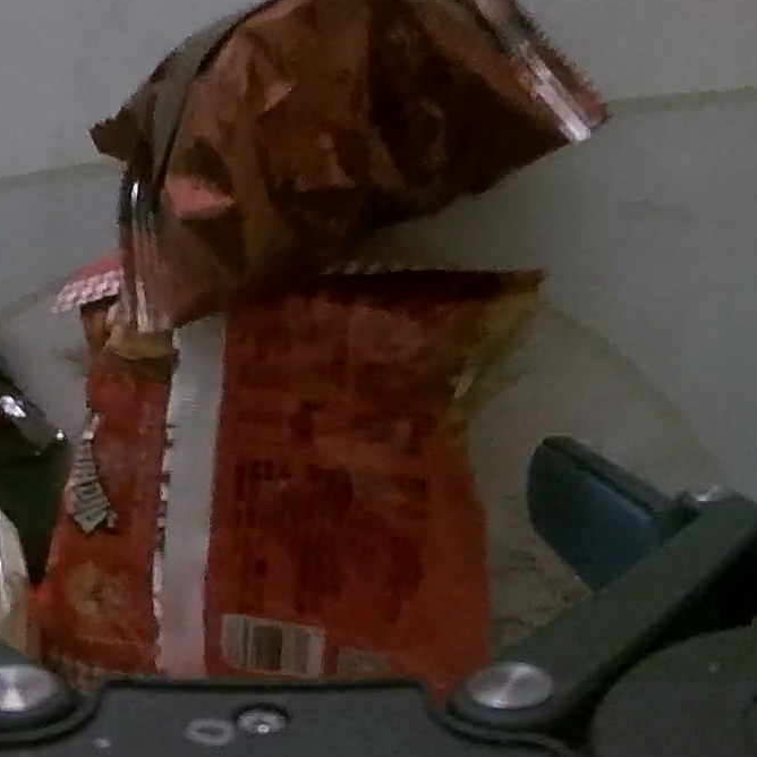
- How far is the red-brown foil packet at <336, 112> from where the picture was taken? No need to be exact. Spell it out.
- one hundred forty-two millimetres
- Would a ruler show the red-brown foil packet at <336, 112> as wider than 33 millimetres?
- yes
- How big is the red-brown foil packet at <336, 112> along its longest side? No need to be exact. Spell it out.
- eighty-eight millimetres
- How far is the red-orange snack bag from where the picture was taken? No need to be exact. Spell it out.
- one hundred fifty-one millimetres
